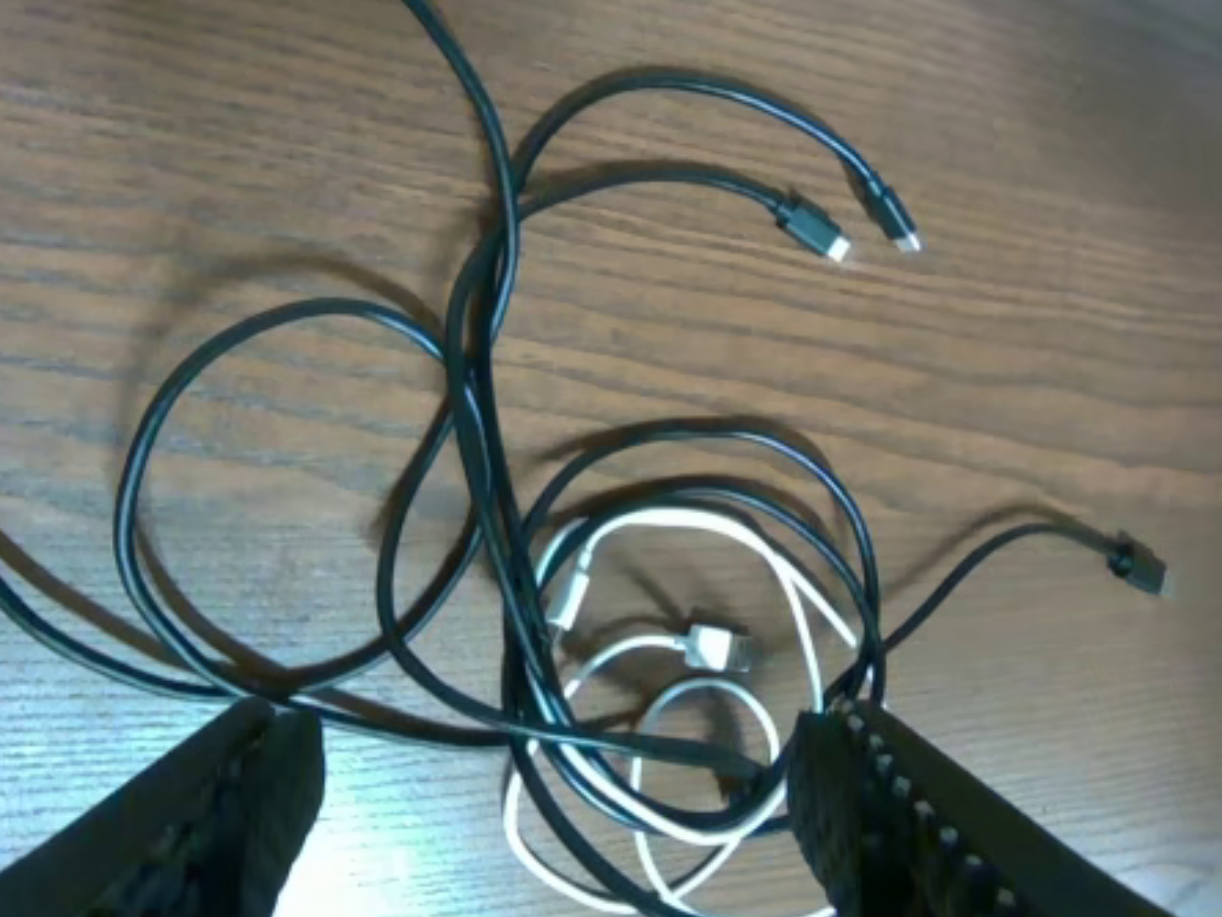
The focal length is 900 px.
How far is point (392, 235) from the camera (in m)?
0.252
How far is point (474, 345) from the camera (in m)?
0.262
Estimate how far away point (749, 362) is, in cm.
30.2
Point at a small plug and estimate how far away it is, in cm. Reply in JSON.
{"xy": [807, 224], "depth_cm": 30.0}
